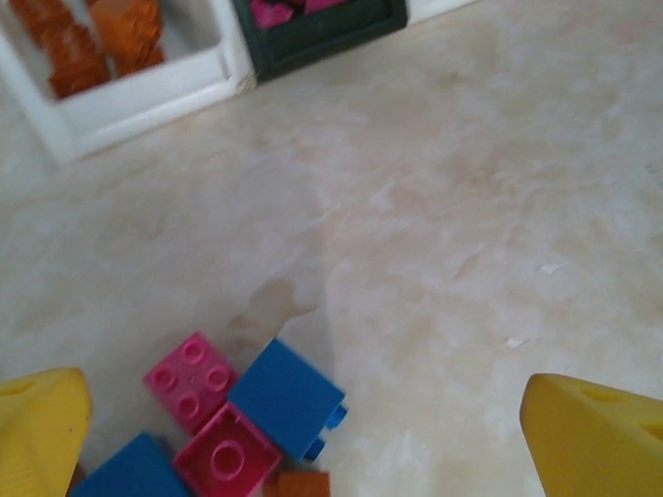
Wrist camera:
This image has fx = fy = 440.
<question>Would a person facing the camera see the brown lego at (40, 10) to the right of the blue plastic brick at (283, 394)?</question>
<answer>Yes.</answer>
<question>To tow the brown lego at (40, 10) over to the small orange plastic brick at (317, 479), which way should the robot drag it, right or left?</question>
<answer>Right.</answer>
<question>Would a camera move just long enough to touch the brown lego at (40, 10) be too short to touch the small orange plastic brick at (317, 479)?</question>
<answer>No.</answer>
<question>Would it be correct to say the brown lego at (40, 10) sits farther from the lens than the blue plastic brick at (283, 394)?</question>
<answer>Yes.</answer>
